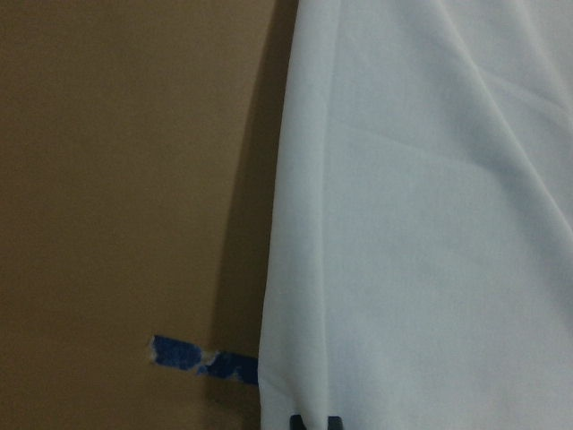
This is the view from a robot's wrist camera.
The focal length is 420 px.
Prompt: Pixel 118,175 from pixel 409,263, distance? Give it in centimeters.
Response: 13.2

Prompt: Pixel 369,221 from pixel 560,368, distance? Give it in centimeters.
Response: 14.9

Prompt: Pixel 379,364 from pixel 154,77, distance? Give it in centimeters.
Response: 15.2

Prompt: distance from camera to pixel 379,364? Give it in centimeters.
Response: 18.7

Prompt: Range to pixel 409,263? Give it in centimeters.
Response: 19.6

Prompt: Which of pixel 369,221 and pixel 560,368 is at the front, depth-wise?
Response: pixel 369,221

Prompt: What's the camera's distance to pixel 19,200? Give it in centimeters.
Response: 13.7

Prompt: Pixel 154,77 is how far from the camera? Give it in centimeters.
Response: 15.5

